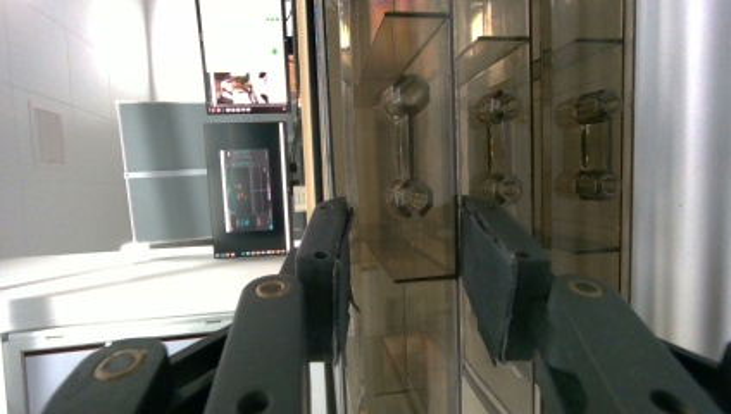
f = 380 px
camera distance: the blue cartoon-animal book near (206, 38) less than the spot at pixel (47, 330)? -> Not in frame.
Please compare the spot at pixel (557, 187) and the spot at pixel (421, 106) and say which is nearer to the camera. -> The spot at pixel (421, 106).
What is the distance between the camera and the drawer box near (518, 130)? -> Around 0.120 m.
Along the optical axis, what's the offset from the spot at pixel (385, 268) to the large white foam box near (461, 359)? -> Large white foam box not found.
